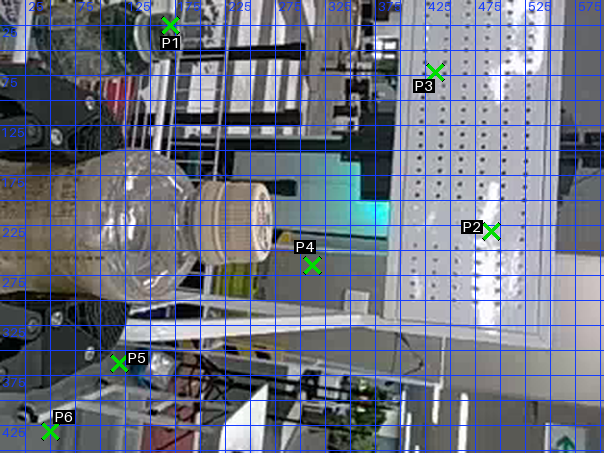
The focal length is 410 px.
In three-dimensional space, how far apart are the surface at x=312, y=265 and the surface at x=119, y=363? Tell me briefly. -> Roughly 1105 millimeters in a straight line.
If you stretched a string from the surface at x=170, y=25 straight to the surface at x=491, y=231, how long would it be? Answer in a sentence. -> The distance is about 424 millimeters.
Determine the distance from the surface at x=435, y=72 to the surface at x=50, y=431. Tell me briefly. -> 1856 millimeters or so.
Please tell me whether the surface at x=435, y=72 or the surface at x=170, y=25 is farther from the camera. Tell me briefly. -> The surface at x=435, y=72.
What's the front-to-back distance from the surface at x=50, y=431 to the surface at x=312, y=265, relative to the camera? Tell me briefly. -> Approximately 678 millimeters.
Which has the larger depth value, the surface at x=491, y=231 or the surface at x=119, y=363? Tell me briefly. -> the surface at x=119, y=363
